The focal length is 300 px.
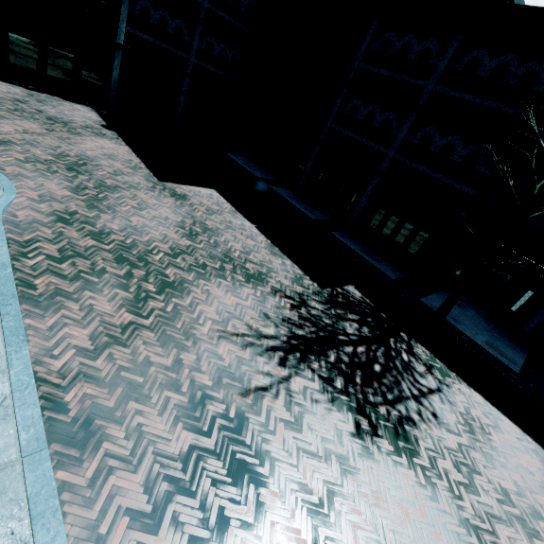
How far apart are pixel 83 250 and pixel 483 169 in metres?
13.3

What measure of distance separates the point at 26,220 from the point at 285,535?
25.4ft

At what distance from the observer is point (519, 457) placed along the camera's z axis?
686 centimetres

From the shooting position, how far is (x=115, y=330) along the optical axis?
5267 mm

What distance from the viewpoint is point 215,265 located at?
27.2ft

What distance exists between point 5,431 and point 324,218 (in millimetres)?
14993

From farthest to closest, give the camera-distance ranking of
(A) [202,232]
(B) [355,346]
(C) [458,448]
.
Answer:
1. (A) [202,232]
2. (B) [355,346]
3. (C) [458,448]

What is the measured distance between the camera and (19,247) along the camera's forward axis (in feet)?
19.5

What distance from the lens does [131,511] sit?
134 inches

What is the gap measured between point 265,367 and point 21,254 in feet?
17.3

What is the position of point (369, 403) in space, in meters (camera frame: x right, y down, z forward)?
(2.02, 2.72, 6.34)

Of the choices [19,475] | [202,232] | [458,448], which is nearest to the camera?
[19,475]

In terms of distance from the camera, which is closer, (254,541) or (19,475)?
(19,475)

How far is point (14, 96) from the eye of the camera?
512 inches

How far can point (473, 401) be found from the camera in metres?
7.93

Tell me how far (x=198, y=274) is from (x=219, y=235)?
104 inches

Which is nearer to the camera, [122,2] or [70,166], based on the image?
[70,166]

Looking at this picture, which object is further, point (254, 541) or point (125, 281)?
point (125, 281)

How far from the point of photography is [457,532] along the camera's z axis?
481 centimetres

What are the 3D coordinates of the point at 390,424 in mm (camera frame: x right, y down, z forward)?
(2348, 3021, 6092)

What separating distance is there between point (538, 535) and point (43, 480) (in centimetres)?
771

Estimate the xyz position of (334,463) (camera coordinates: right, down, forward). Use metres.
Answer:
(1.00, 3.06, 4.91)

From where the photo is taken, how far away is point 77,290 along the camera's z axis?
5.64m
